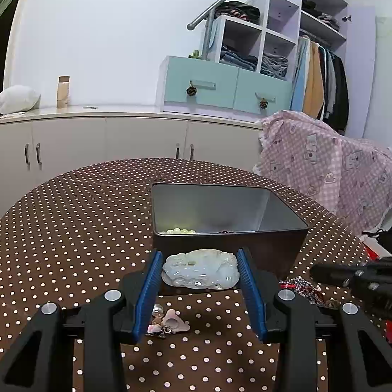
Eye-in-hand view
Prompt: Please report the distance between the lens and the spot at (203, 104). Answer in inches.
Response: Approximately 41.5 in

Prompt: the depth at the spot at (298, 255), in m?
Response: Approximately 0.250 m

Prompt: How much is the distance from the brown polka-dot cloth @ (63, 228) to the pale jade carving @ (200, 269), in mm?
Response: Approximately 207 mm

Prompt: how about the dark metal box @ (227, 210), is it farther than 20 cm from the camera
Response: Yes

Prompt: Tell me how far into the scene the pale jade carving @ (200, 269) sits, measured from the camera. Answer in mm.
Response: Approximately 109 mm

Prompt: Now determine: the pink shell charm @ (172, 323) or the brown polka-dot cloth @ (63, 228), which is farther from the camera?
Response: The brown polka-dot cloth

